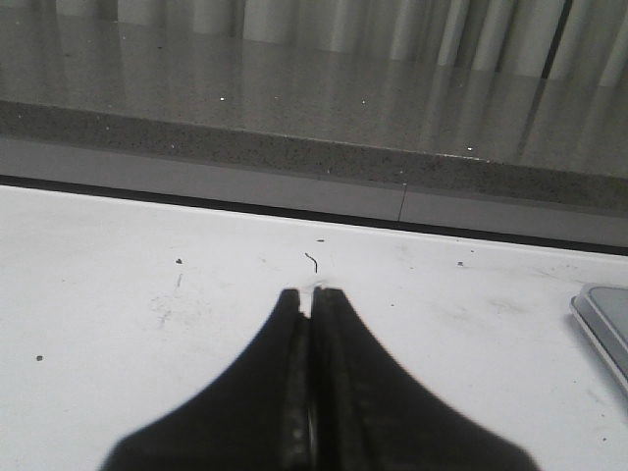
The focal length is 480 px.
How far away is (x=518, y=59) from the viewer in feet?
3.550

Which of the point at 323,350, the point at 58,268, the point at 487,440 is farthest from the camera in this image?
the point at 58,268

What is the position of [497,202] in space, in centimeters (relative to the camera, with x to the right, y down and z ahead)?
(20.3, -1.2, 53.6)

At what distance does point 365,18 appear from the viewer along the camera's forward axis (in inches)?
42.36

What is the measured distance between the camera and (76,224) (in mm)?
481

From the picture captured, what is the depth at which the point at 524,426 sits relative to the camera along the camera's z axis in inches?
12.66

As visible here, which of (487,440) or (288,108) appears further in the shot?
(288,108)

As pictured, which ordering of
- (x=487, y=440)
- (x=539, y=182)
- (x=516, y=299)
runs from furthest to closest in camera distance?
(x=539, y=182) > (x=516, y=299) > (x=487, y=440)

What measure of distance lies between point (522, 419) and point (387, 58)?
34.76 inches

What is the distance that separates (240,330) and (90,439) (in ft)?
0.410

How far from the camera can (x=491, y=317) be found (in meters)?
0.425

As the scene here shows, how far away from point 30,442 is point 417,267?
34.6cm

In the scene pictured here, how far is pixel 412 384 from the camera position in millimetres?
78

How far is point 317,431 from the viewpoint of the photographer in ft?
0.289

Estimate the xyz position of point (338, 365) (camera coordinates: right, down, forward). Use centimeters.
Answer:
(0.4, 2.6, 8.4)

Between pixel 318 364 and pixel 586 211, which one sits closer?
pixel 318 364

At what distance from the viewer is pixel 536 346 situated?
396mm

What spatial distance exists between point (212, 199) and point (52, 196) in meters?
0.169

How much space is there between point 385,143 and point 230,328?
0.857 feet

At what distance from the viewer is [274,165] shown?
0.522 metres

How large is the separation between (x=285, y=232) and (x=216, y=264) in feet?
0.312

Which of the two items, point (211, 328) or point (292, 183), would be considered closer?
point (211, 328)

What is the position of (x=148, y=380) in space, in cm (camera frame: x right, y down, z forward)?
(-10.9, 10.9, 31.9)
